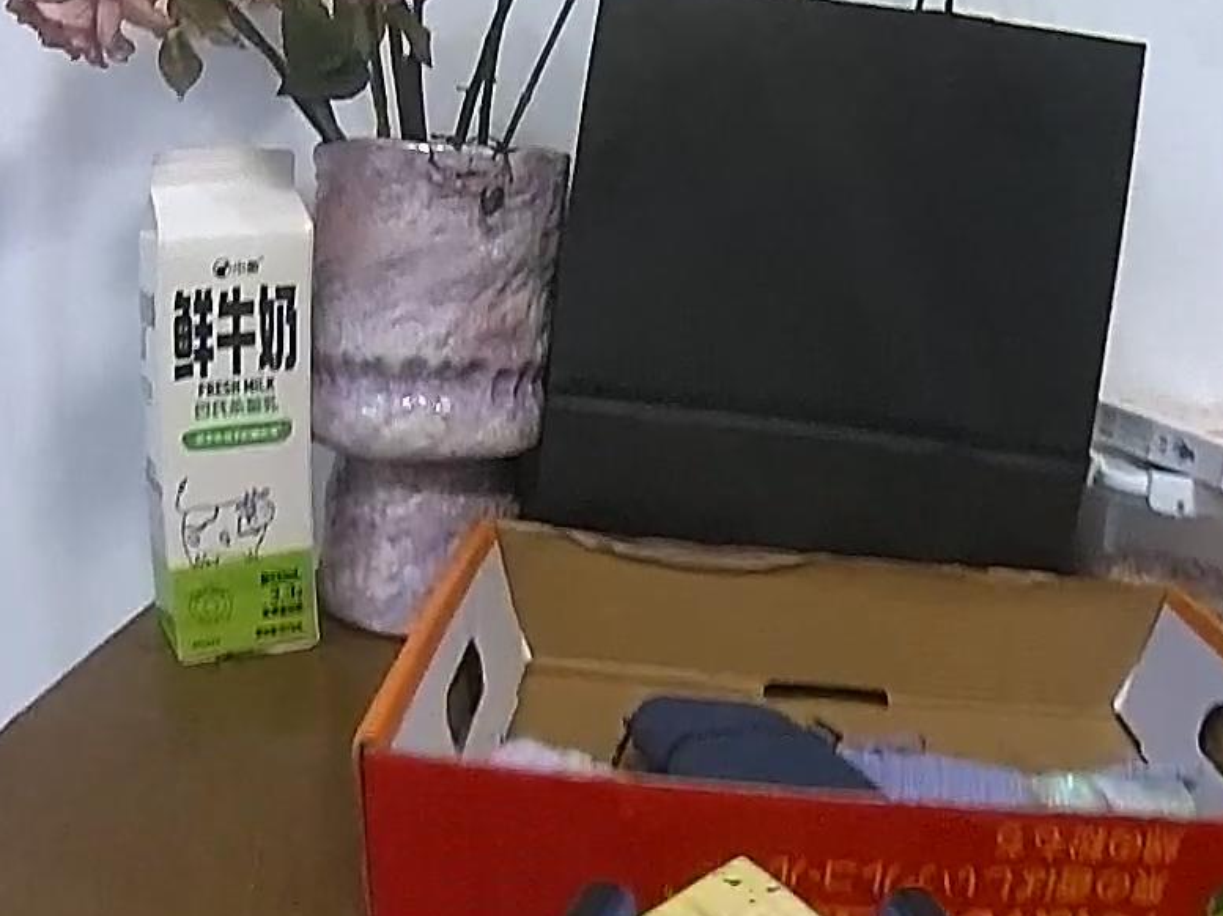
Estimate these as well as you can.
Question: Would the black paper bag at (842, 225) have to move leftward in the picture to reach its centre?
(a) yes (b) no
Answer: a

Question: If this photo were placed immediately to the right of another photo, would the milk carton at (230, 246) be closer to the join than to this photo's outer edge?
(a) no (b) yes
Answer: b

